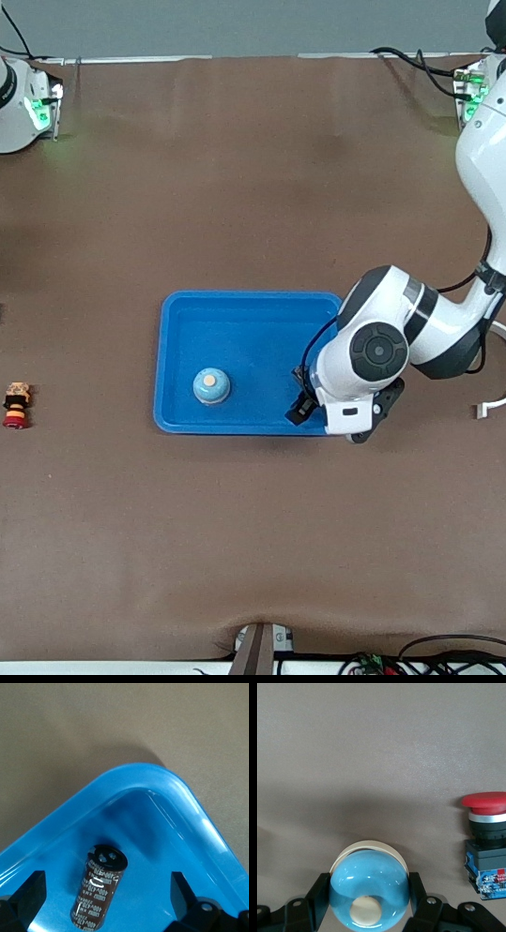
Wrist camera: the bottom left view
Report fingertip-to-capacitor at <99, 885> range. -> 2.2 cm
